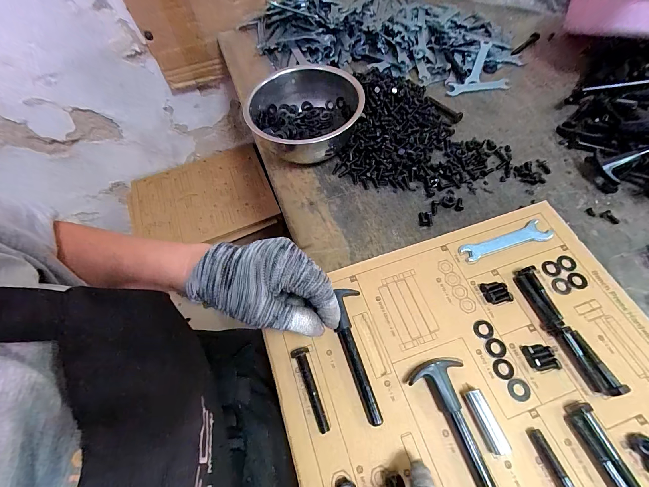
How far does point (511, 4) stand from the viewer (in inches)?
28.05

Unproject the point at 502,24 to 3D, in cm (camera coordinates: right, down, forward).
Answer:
(38.8, -47.7, 64.6)

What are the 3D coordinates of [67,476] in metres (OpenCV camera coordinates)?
(-0.125, 0.113, 0.144)

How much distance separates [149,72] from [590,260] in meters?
0.876

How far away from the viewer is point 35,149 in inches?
28.88

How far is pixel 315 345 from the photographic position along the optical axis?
306 millimetres

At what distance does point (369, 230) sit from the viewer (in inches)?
15.64

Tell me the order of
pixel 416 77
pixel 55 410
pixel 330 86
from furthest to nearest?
pixel 416 77, pixel 330 86, pixel 55 410

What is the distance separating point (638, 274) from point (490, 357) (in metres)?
0.233

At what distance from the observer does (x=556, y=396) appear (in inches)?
10.94

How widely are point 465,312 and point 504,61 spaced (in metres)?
0.544

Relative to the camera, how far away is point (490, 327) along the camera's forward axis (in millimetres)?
310

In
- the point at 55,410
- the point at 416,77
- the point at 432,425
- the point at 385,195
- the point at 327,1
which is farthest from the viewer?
the point at 327,1

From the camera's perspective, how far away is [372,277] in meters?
0.340

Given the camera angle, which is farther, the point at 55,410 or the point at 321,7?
the point at 321,7

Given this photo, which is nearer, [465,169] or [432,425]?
[432,425]

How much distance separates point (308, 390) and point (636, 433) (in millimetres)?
290

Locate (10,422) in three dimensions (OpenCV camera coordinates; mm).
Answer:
(-141, 81, 133)

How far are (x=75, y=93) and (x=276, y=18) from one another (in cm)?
47.5

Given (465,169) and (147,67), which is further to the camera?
(147,67)

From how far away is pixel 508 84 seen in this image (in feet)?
1.799

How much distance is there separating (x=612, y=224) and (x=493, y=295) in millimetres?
226

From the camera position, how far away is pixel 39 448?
5.47 inches
